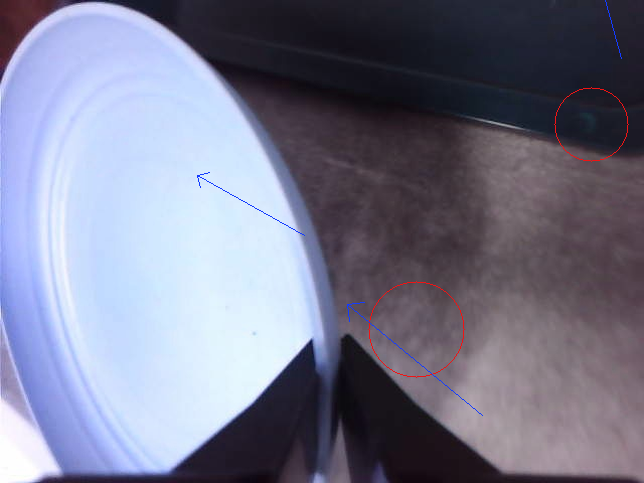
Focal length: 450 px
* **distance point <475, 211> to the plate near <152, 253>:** 117 mm
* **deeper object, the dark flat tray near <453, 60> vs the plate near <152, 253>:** The plate
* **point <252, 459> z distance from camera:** 68 mm
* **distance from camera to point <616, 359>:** 127 mm
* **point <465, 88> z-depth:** 138 mm
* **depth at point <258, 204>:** 128 mm
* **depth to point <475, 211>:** 144 mm
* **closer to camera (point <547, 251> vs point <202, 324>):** Point <547, 251>
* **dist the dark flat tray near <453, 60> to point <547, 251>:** 64 mm
